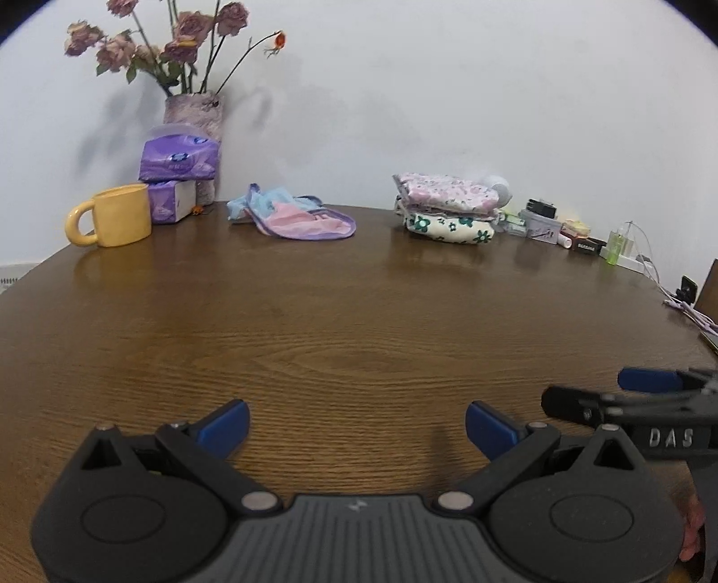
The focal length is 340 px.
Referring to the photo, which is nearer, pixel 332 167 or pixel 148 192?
pixel 148 192

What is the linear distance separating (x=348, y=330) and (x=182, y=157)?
423 mm

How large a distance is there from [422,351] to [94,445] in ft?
0.71

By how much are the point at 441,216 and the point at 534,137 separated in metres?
0.46

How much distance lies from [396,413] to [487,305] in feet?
0.65

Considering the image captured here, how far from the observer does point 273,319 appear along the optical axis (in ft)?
0.84

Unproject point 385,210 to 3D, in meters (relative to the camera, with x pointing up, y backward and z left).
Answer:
(0.255, -0.711, -0.059)

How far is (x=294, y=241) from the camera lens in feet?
1.43

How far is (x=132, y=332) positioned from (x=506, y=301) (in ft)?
1.21

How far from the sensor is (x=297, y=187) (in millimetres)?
695

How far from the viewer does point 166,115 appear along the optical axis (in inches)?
18.75

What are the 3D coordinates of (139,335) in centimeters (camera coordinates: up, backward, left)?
(-0.8, -21.4, 16.7)

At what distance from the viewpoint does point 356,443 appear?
0.17 m

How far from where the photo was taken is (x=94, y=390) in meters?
0.16

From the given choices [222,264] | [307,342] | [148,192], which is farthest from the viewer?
[148,192]

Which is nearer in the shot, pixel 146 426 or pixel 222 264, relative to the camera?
pixel 146 426

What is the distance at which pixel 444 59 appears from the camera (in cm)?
56.2

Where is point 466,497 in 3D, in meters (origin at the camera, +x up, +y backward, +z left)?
(-0.036, -0.061, -0.023)

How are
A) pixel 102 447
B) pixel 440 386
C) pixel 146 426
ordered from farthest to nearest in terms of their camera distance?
pixel 440 386 > pixel 146 426 > pixel 102 447

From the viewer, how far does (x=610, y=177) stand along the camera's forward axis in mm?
721

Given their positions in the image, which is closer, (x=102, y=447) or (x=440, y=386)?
(x=102, y=447)

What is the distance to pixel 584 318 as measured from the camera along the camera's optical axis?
1.141 ft

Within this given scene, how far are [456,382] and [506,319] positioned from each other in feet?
0.44
